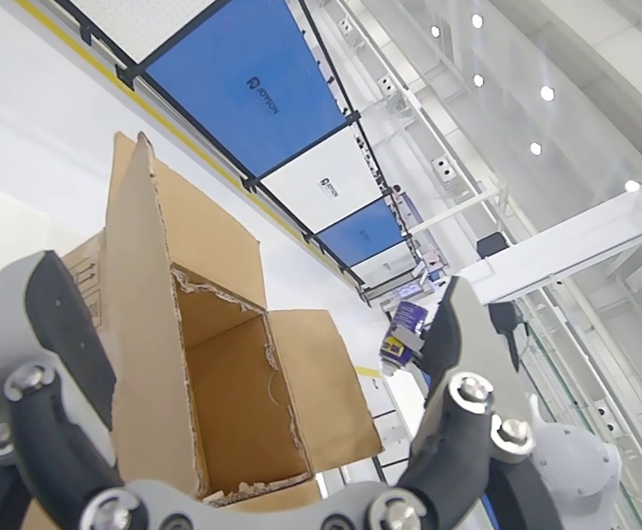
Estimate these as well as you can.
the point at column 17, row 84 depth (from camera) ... 1.33 metres
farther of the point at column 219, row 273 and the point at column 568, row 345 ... The point at column 568, row 345
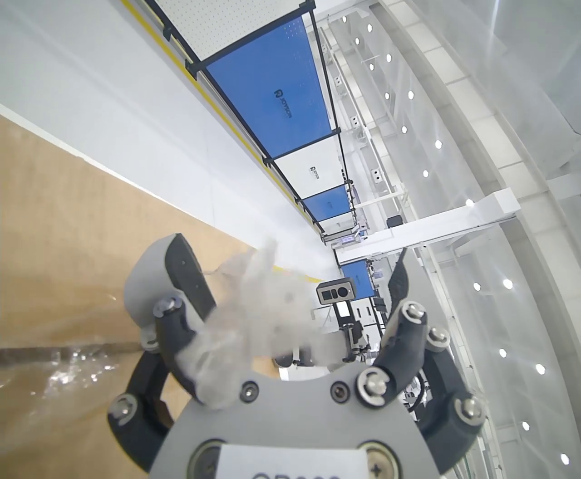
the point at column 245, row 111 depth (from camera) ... 2.31 metres
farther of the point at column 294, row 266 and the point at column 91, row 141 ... The point at column 294, row 266
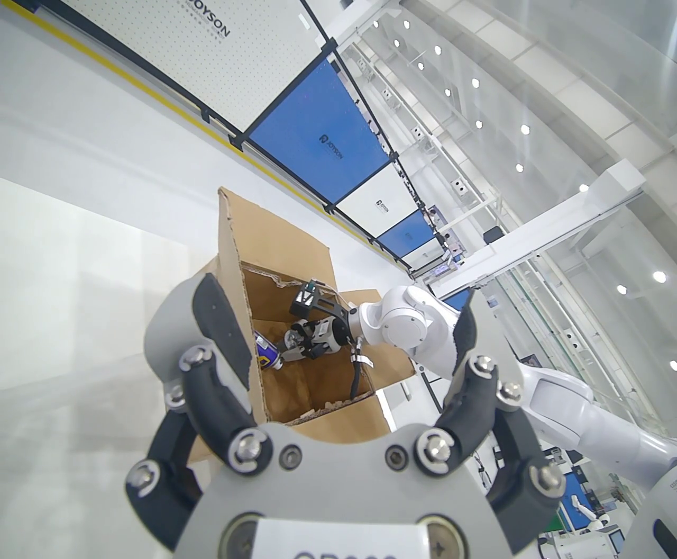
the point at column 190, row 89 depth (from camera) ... 1.77 metres
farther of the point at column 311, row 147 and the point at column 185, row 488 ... The point at column 311, row 147
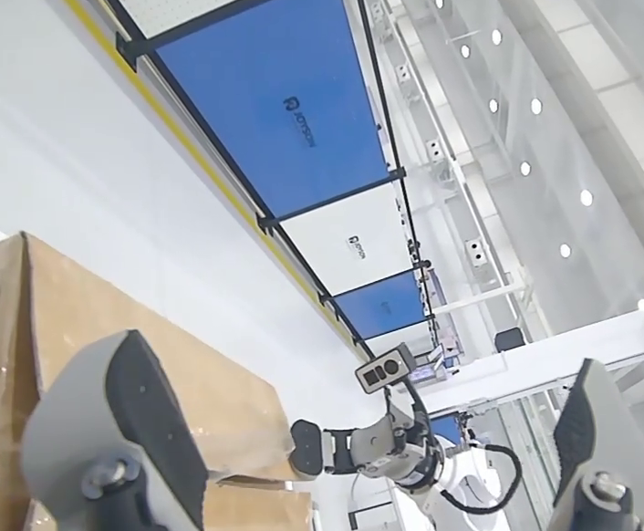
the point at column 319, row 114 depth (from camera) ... 2.71 metres
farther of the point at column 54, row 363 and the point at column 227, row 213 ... The point at column 227, row 213
